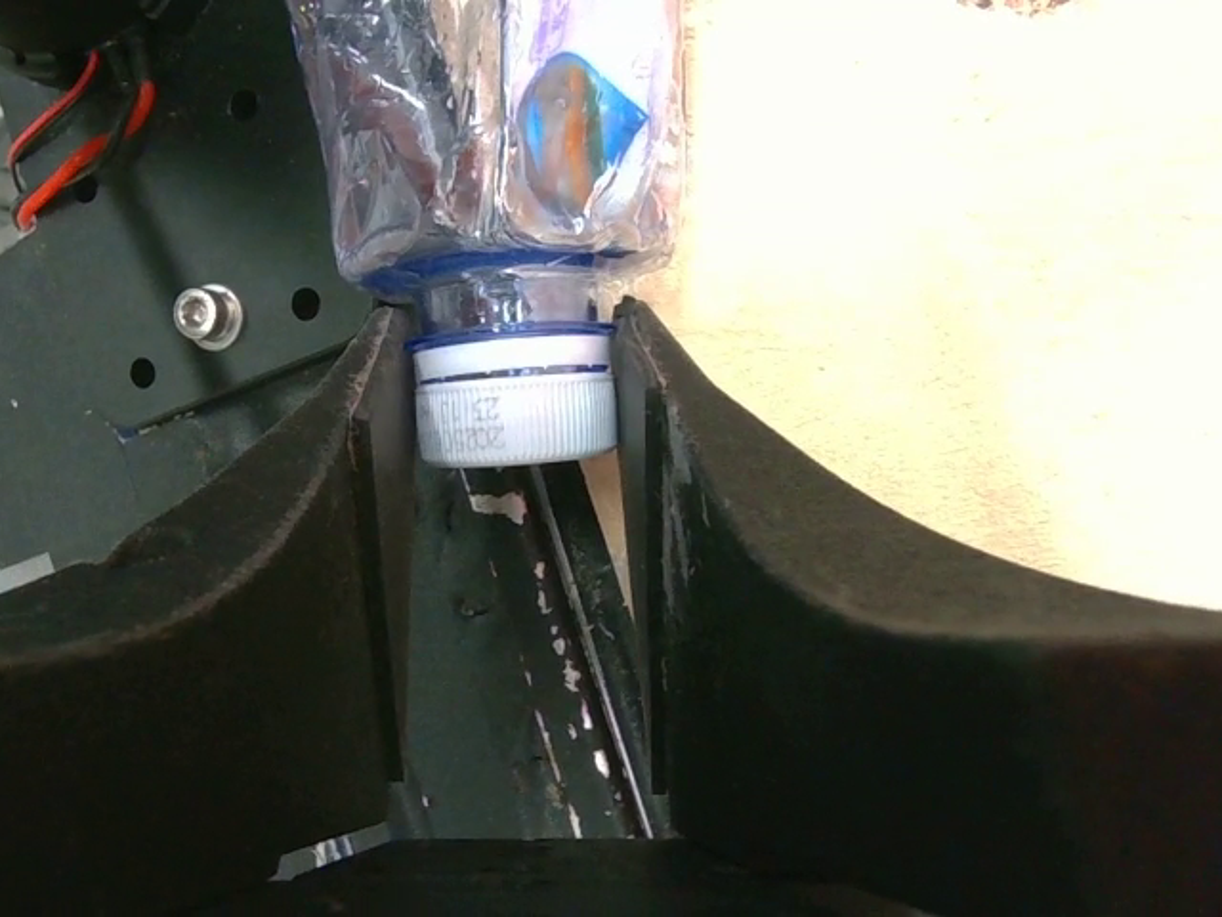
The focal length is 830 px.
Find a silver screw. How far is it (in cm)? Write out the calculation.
Pixel: (201, 316)
Edge pixels: (172, 318), (245, 318)
Size in the image = 245 − 172 = 73 px
Physical size ≈ 1.5 cm
Depth = focal length × physical size / size in the image = 830 × 1.5 / 73 = 17.1 cm
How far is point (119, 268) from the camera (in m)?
0.177
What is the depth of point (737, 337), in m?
0.180
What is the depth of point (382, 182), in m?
0.138
